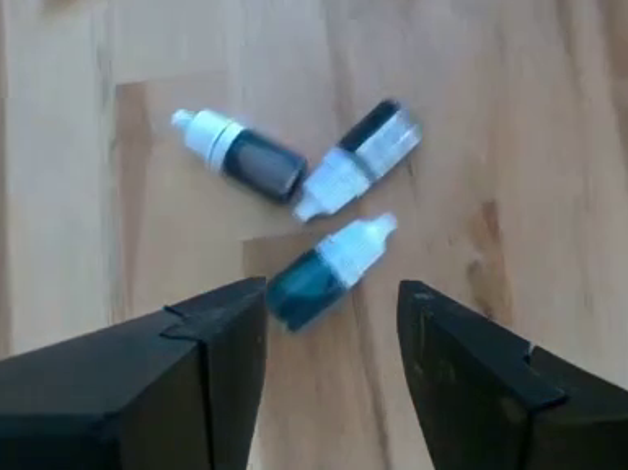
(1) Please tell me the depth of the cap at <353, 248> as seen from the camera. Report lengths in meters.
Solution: The cap at <353, 248> sits about 0.170m away.
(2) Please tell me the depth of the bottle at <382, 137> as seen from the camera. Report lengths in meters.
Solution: The bottle at <382, 137> sits about 0.168m away.
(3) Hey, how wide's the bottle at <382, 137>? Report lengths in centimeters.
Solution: Looks like 1.6cm.
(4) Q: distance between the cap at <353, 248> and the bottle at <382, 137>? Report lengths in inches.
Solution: 1.4in
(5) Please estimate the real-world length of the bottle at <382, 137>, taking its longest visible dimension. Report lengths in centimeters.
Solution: I'd say 4.8cm.
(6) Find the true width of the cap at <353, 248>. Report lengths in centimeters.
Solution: My estimate is 1.4cm.
